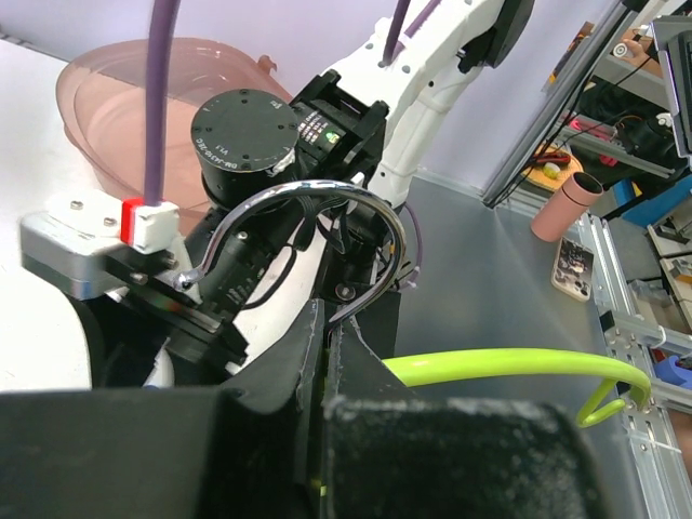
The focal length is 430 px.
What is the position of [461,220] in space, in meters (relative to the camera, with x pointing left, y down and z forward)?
(-0.227, -0.086, 0.821)

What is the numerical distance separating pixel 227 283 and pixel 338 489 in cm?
23.2

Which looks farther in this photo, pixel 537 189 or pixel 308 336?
pixel 537 189

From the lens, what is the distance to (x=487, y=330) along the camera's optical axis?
0.673 m

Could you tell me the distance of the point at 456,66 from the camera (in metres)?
0.436

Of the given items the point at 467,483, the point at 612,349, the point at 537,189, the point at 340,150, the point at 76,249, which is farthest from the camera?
the point at 537,189

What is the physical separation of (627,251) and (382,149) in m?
2.449

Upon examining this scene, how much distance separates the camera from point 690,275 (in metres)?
2.083

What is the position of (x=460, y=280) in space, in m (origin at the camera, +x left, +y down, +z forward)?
(-0.198, 0.028, 0.723)

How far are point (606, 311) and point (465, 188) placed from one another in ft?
1.149

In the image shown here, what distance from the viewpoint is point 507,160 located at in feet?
2.675

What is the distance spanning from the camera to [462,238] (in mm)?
789

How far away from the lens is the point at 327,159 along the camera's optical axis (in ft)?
0.937

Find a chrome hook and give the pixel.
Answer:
[292,189]

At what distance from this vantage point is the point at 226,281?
250mm

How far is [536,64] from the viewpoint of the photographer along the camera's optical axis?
69.3 centimetres

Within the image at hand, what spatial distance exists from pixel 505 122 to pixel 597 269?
34.5 cm

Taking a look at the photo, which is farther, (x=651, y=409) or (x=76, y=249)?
(x=651, y=409)
